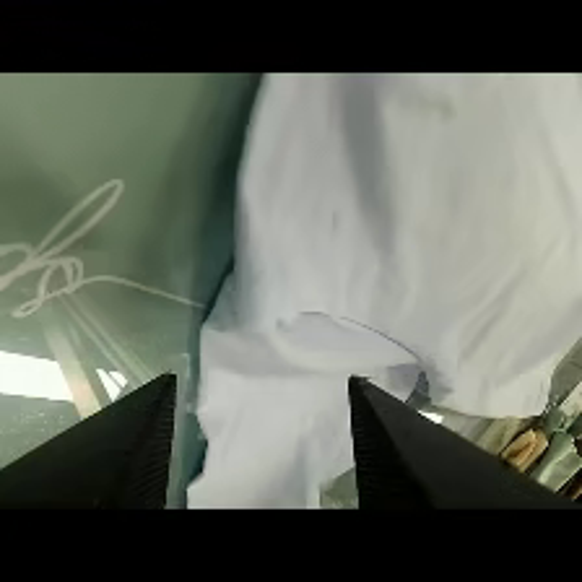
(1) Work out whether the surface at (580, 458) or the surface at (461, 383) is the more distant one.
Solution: surface at (580, 458)
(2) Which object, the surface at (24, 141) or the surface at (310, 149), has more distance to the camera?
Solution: surface at (310, 149)
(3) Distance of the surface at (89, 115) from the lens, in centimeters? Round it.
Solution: 16
